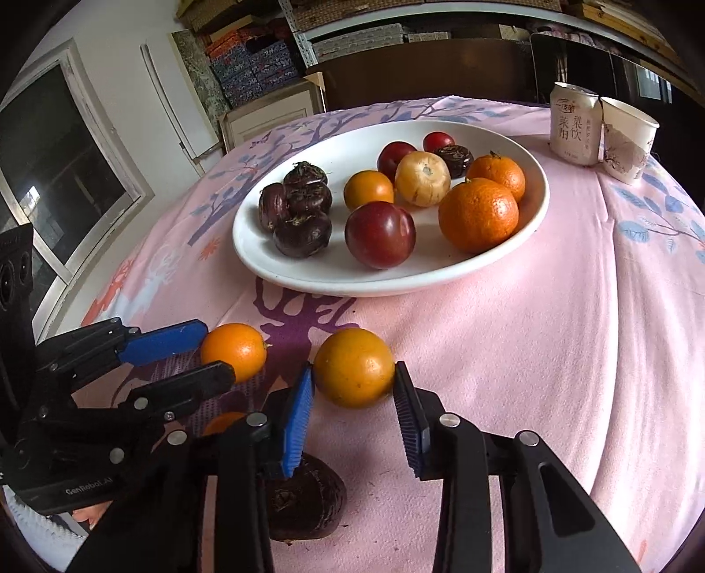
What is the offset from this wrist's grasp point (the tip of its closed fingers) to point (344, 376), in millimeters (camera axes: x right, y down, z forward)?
(-5, -7, -25)

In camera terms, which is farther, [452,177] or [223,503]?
[452,177]

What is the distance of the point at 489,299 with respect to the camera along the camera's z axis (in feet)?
0.462

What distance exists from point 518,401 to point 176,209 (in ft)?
1.765

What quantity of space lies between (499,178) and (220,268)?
0.245 m

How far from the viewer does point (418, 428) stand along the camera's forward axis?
7.5 cm

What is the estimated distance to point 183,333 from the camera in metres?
0.137

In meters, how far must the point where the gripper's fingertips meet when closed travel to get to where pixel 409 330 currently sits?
0.037

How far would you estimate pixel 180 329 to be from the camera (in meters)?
0.136

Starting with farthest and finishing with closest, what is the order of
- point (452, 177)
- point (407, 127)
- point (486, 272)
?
point (407, 127), point (452, 177), point (486, 272)

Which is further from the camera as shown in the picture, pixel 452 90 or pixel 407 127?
pixel 452 90

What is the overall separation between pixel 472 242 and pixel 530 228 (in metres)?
0.034

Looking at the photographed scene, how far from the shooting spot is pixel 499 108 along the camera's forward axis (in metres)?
0.323

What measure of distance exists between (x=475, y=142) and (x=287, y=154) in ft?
0.932

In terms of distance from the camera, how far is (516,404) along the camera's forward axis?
103 mm

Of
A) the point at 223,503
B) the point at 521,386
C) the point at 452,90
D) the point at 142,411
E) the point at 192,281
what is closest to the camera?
the point at 223,503

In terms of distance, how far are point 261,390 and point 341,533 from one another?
0.092 m

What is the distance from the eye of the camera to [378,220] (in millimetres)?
139

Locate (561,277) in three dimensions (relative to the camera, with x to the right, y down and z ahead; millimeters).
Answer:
(127, -14, 132)

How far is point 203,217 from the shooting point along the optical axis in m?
0.333

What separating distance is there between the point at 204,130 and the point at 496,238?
1.610 metres

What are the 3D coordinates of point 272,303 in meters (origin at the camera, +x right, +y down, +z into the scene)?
(-0.059, 0.002, 0.187)

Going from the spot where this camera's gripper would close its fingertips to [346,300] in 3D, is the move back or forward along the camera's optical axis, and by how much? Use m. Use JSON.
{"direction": "forward", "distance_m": 0.040}

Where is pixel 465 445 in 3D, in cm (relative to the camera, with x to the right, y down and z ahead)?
(3.1, 4.1, 6.4)

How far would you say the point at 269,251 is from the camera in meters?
0.193

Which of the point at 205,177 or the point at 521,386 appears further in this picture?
the point at 205,177

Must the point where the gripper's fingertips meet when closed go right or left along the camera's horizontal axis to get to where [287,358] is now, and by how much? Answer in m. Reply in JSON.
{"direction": "left", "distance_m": 0.041}
